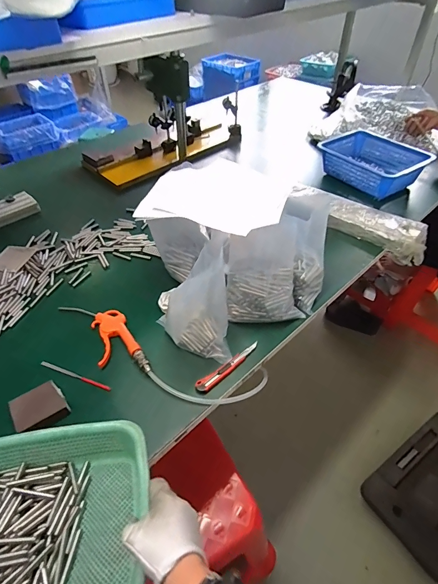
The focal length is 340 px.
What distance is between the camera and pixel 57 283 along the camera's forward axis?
2.819ft

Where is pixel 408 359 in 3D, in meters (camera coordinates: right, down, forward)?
(0.853, 0.302, 1.537)

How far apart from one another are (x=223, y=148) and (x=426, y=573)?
1.625m

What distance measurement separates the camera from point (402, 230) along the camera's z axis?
90.5 cm

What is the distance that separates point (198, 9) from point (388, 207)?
779 millimetres

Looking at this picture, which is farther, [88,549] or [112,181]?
[112,181]

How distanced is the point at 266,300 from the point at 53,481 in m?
0.464

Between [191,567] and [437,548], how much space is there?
42.18 inches

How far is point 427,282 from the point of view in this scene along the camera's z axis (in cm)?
145.5

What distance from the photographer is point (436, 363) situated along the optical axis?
59.24 inches

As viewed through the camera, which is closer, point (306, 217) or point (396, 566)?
point (306, 217)

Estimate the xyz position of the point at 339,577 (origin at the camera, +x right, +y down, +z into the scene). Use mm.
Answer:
(373, 881, 1053)

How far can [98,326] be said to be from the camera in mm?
733

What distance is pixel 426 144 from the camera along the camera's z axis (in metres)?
1.371

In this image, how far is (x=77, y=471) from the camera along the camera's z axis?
19.79 inches

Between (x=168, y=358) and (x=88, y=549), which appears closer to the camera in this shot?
(x=88, y=549)

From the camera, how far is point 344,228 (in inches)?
39.07

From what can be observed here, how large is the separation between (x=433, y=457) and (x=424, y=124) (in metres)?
1.258

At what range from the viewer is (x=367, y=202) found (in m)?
1.211

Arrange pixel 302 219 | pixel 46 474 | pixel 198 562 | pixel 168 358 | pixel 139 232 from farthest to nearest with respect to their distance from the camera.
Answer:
1. pixel 139 232
2. pixel 168 358
3. pixel 302 219
4. pixel 46 474
5. pixel 198 562

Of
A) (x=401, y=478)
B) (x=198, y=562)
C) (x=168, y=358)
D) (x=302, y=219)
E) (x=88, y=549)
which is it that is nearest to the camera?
(x=198, y=562)

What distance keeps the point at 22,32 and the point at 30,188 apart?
2.204ft

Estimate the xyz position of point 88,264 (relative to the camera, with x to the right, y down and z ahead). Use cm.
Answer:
(-34.6, -7.3, 90.5)
